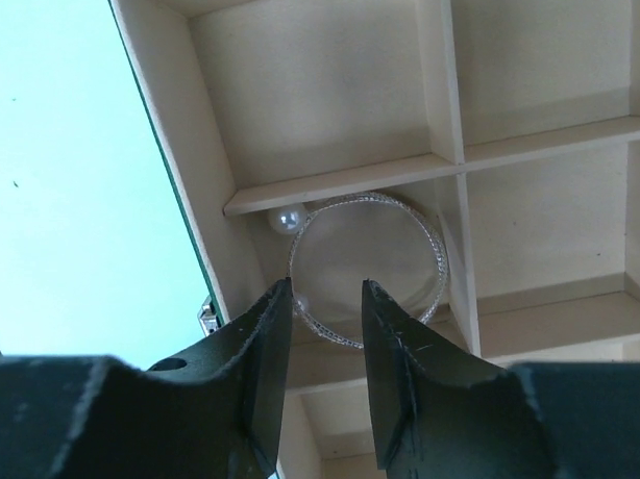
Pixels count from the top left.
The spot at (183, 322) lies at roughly 7.5 inches from the camera.
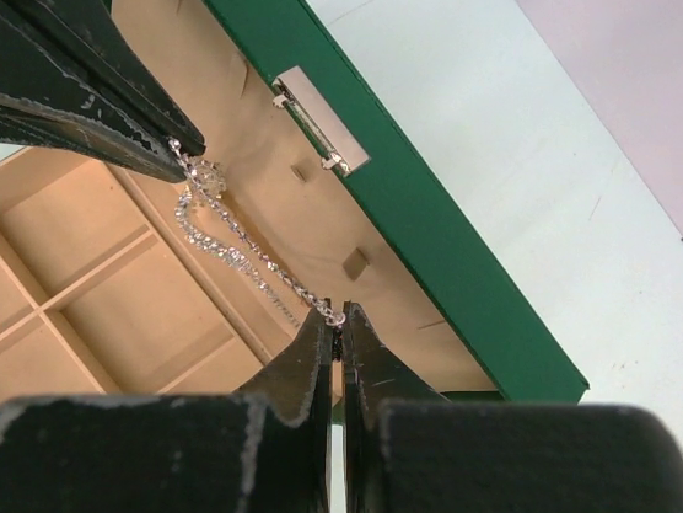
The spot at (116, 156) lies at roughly 4.9 inches from the camera.
